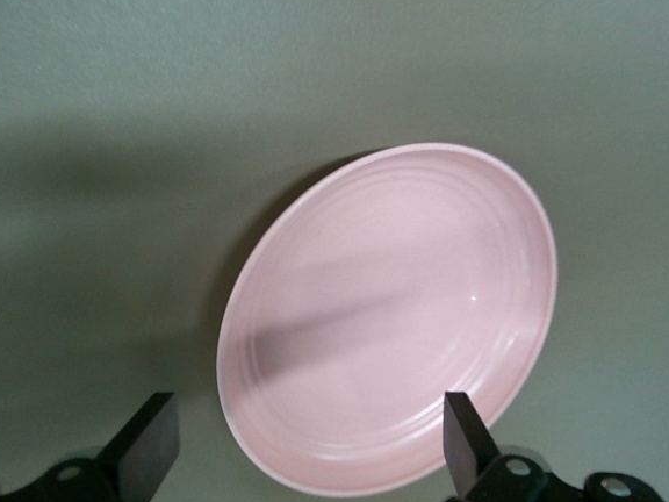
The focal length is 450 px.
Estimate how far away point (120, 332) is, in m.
0.196
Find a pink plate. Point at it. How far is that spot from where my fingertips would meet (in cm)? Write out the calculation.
Where the fingertips would meet: pixel (312, 401), depth ≈ 16.4 cm
Pink plate: pixel (400, 287), depth ≈ 24.7 cm
Forward = object depth - fingertip depth = 24.7 - 16.4 = 8.3 cm
Right of the fingertips ≈ 4.3 cm
Down from the fingertips ≈ -3.2 cm
Distance = √(forward² + right² + down²) = √(8.3² + 4.3² + (-3.2)²) = 9.9 cm
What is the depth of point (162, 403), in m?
0.139
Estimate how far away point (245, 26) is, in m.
0.182
